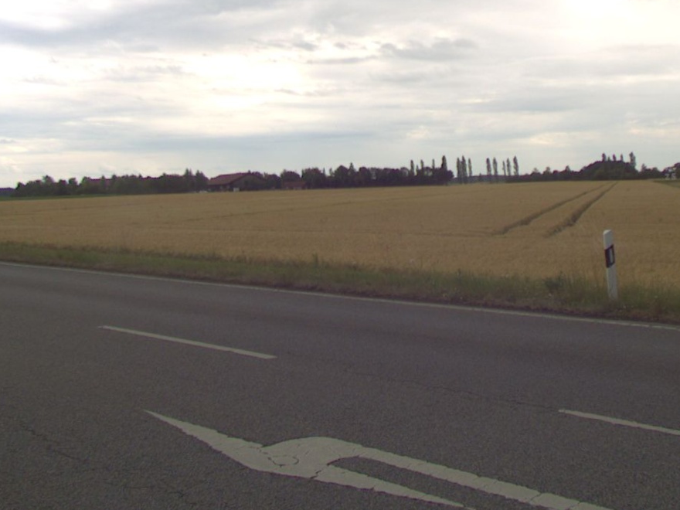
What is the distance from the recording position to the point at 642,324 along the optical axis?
355 inches

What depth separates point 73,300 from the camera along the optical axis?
12622mm

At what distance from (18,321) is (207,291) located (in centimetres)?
374

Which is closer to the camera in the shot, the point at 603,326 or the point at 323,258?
the point at 603,326

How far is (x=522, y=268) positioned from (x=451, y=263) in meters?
1.77

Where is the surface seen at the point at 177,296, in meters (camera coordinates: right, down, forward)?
(-2.68, 0.65, 12.88)

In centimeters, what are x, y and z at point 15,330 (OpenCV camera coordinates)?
(-392, 87, 954)

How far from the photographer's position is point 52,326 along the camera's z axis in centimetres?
982

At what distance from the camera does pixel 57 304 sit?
1202cm

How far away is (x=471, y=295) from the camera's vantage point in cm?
1097

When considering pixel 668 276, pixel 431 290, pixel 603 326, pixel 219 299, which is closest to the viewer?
pixel 603 326

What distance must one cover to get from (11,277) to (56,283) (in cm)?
227

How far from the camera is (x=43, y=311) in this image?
36.8ft

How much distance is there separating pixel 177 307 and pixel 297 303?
1.76 meters

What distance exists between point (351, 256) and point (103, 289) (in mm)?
7130

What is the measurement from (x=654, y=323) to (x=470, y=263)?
878cm

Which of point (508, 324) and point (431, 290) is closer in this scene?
point (508, 324)

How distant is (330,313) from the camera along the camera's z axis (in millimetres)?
10593

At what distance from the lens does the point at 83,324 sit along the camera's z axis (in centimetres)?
993

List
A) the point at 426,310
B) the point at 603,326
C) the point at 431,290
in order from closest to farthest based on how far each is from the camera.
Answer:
the point at 603,326 < the point at 426,310 < the point at 431,290

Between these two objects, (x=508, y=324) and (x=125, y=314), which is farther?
(x=125, y=314)

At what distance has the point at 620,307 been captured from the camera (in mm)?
9692

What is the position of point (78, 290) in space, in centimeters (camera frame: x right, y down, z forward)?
(-474, 60, 1420)
